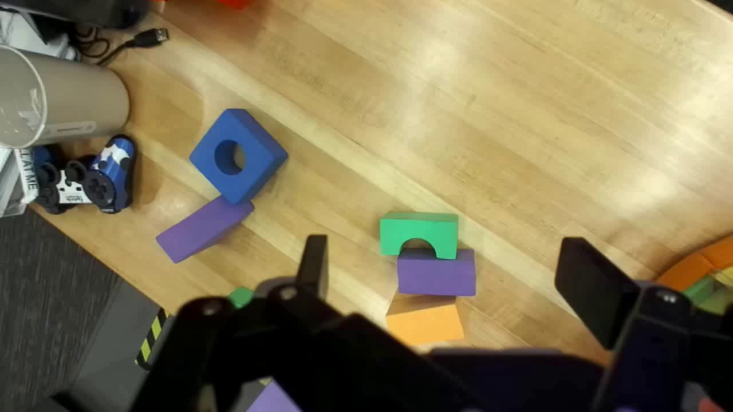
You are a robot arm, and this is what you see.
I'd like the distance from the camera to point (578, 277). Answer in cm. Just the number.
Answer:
14.6
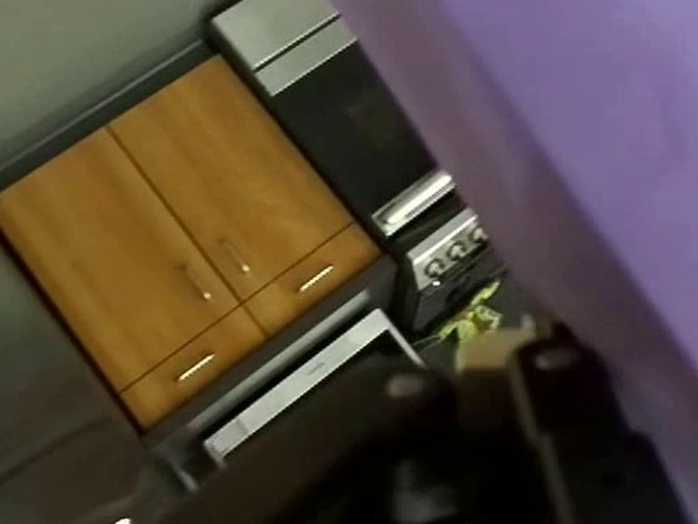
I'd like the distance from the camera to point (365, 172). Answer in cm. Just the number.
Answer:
249.5
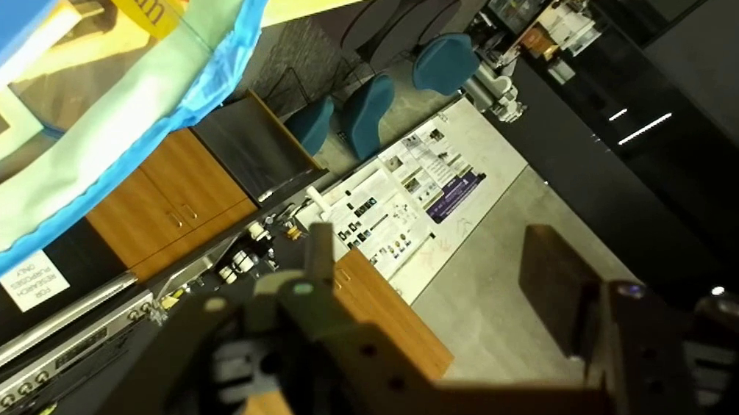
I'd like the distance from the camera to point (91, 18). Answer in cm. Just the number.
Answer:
35.2
